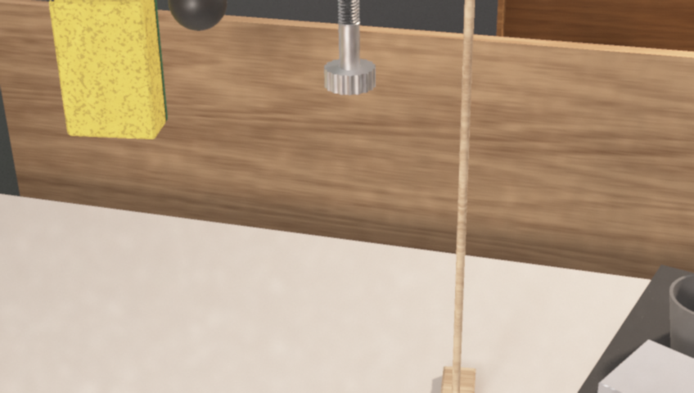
Prompt: Quick one: depth of the spot at pixel 168,68? A rough figure will do.
Response: ~1.5 m

Prompt: Quick one: depth of the spot at pixel 656,359? A rough figure will do.
Response: ~0.9 m

Prompt: Quick one: depth of the spot at pixel 114,204? A rough figure will do.
Response: ~1.6 m

Prompt: Quick one: depth of the spot at pixel 280,339? A rough figure will do.
Response: ~1.1 m

Prompt: Quick one: depth of the spot at pixel 387,165? A rough figure will do.
Response: ~1.4 m

Prompt: Quick one: depth of the spot at pixel 114,305? A rough figure will do.
Response: ~1.1 m

Prompt: How far away does the spot at pixel 281,217 sit from the point where this was shot? A rough figure will do.
Response: ~1.5 m

Prompt: The spot at pixel 114,204 is how far from the spot at pixel 387,165? A rough figure will do.
Response: ~0.4 m

